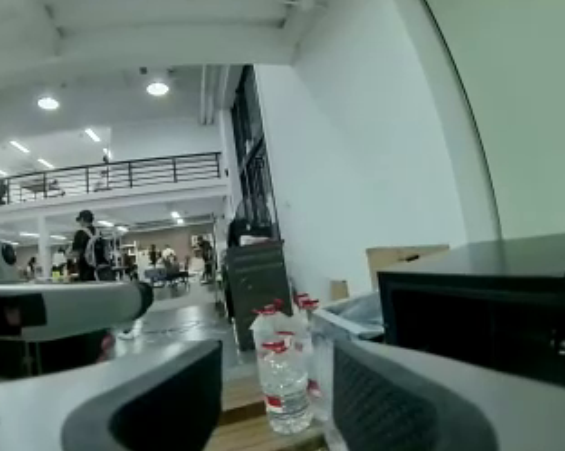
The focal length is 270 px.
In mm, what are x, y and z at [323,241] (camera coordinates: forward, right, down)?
(2140, 322, 130)

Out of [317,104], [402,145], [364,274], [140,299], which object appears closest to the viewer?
[140,299]

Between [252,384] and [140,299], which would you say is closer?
[140,299]

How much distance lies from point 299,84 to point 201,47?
0.855 m

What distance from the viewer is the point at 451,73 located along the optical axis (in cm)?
101.3

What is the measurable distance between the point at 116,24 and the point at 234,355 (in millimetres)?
2697

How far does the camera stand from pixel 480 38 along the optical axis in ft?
2.777

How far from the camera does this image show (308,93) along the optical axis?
1.997 meters

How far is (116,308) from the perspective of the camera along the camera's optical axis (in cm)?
13.7

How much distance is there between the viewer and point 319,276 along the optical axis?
7.454 ft

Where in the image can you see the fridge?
(513, 319)

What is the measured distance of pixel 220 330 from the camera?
2725mm

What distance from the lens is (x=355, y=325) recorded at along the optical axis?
0.919 meters

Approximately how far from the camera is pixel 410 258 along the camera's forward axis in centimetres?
117.0

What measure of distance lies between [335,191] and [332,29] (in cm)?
110.0

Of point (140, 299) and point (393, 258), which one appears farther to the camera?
point (393, 258)

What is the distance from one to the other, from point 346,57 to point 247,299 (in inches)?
72.11

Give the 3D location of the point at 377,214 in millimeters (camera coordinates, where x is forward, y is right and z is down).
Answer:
(1467, 528, -57)
